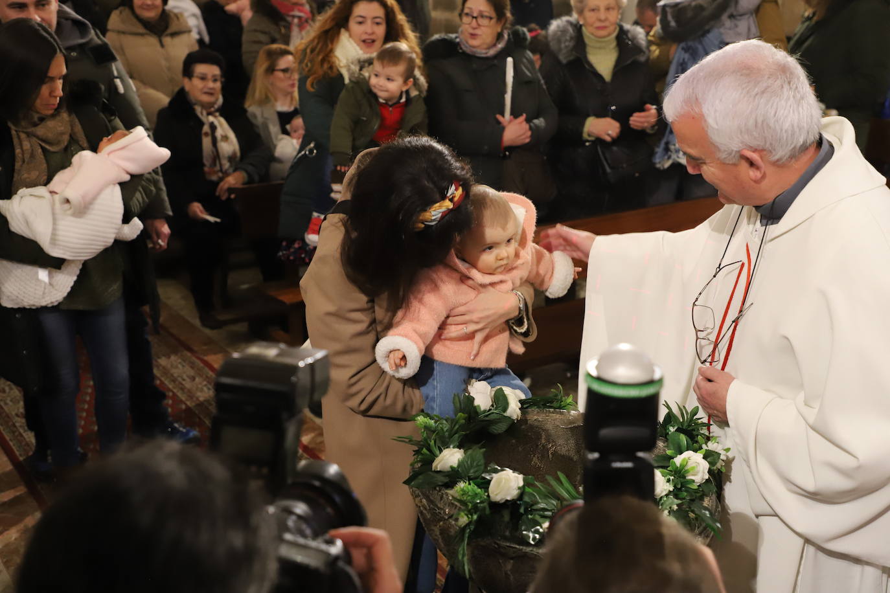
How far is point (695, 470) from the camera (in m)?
1.811
